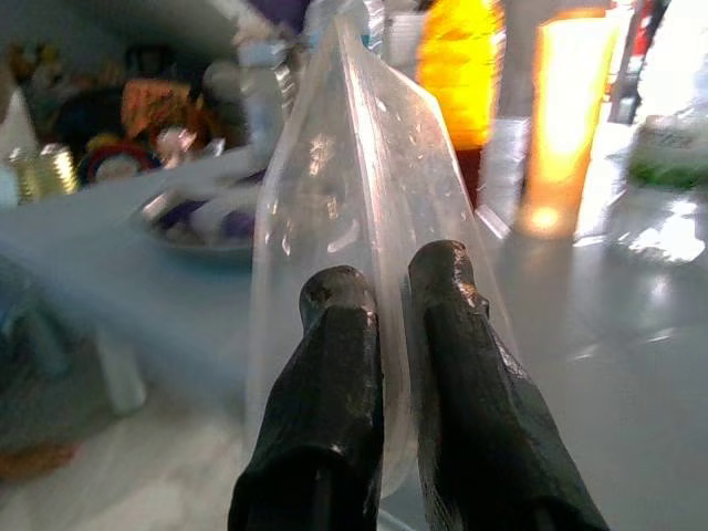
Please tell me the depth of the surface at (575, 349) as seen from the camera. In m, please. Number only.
0.220
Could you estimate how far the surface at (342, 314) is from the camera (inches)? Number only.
2.9
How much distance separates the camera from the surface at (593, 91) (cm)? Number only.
30.3
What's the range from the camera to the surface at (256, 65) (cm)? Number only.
45.3
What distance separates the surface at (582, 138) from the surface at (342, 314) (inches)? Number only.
12.2
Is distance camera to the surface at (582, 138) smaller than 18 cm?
No
